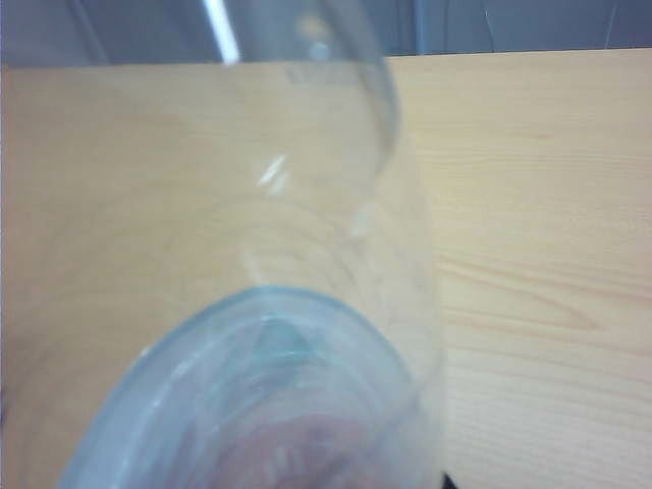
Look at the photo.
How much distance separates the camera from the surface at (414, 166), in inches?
14.2in

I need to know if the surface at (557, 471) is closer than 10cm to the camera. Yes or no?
No

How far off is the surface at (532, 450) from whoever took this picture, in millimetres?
186mm

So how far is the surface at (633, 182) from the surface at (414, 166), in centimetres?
14.6cm

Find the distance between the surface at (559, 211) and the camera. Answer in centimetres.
29.4cm

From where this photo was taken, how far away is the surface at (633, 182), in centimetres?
30.3cm

